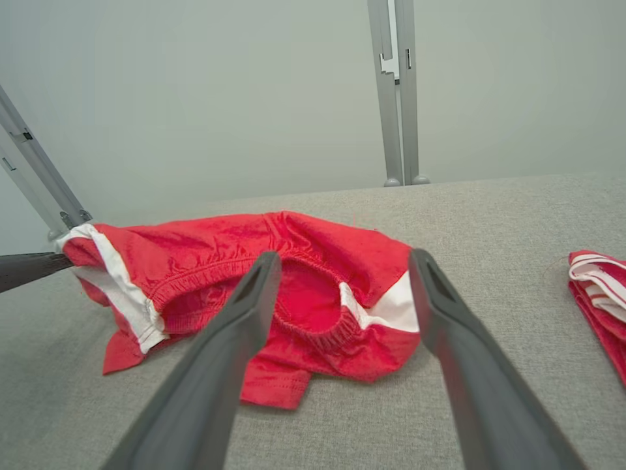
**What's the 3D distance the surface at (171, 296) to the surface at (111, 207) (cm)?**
92.9 centimetres

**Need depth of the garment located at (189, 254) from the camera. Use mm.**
291 millimetres

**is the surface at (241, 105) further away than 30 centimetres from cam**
yes

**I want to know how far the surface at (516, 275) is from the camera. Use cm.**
26.2 centimetres

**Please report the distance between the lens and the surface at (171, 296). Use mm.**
265 millimetres

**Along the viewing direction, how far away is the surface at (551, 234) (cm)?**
29.4 centimetres

